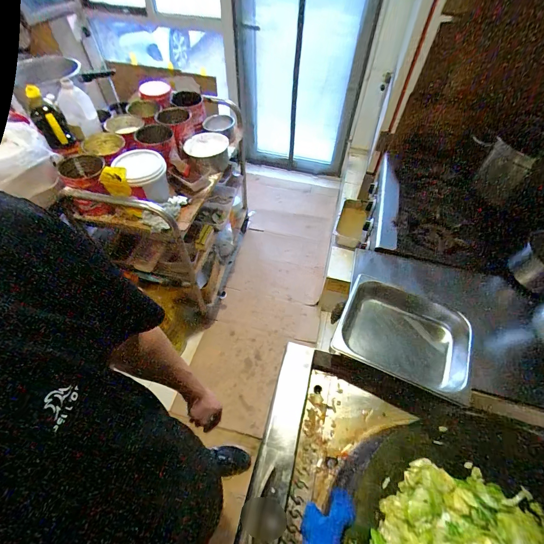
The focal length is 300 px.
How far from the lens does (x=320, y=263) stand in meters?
1.761

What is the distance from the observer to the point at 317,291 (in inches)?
69.73

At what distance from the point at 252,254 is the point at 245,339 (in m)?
0.589

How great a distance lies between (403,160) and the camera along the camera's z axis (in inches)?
45.99

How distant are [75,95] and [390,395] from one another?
1.302 m

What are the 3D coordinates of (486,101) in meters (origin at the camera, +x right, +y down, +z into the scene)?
(0.574, -0.455, 0.791)

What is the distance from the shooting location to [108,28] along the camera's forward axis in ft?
5.076

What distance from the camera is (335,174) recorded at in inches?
68.52

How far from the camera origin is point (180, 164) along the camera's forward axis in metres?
1.141

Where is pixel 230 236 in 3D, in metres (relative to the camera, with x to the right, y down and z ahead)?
(-0.228, -0.192, 1.615)

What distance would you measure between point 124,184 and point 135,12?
3.938 ft

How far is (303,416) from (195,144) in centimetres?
103.0

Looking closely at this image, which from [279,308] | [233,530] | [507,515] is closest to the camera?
[507,515]

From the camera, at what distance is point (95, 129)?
3.336 ft

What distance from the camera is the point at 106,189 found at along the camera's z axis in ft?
3.189

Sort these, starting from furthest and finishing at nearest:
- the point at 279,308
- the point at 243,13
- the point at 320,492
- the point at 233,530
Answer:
the point at 279,308 → the point at 243,13 → the point at 233,530 → the point at 320,492

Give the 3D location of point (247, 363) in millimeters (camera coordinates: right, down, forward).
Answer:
(-125, 462, 1492)

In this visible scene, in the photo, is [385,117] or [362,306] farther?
[385,117]

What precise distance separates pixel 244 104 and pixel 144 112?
68.1cm

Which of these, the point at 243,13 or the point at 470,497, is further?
the point at 243,13

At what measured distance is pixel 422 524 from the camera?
0.510 meters

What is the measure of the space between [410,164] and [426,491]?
1057 millimetres

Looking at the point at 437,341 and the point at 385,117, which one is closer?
the point at 437,341
